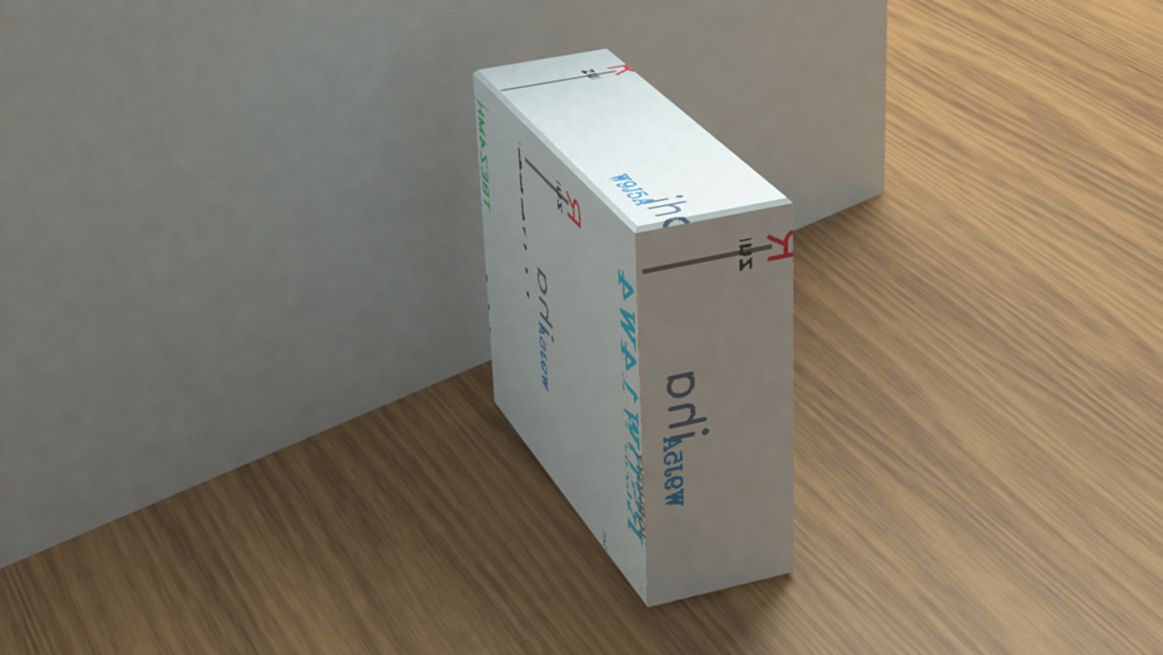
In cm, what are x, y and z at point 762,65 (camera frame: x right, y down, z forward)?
(4.0, -5.9, 52.0)

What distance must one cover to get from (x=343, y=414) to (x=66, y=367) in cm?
6.7

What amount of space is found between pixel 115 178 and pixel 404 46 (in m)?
0.066

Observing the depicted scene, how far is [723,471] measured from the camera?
0.396 m

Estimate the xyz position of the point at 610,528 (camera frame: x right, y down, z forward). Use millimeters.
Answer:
(5, 36, 414)

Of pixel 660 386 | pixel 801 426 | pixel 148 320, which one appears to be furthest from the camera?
pixel 801 426

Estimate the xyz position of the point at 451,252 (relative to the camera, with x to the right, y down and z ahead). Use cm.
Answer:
(-2.7, -1.5, 47.4)

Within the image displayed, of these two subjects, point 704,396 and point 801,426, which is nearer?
point 704,396

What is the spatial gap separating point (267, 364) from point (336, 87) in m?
0.056

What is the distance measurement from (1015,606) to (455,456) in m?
0.116

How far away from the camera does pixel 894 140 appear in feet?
1.945

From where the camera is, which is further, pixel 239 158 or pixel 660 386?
pixel 239 158

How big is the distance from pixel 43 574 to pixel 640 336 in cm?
12.3

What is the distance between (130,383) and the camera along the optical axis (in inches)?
16.95

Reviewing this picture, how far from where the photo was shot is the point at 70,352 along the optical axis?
41.9 cm

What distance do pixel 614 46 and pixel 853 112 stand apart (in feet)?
0.271

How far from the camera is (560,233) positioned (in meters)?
0.408

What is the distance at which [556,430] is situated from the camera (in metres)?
0.434

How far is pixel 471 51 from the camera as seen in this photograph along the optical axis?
18.16 inches

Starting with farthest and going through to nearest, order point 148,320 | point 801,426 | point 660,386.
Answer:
1. point 801,426
2. point 148,320
3. point 660,386

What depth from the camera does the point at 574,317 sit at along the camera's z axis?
41.0 cm

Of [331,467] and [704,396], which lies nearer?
[704,396]

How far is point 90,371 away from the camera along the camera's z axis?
1.390 feet
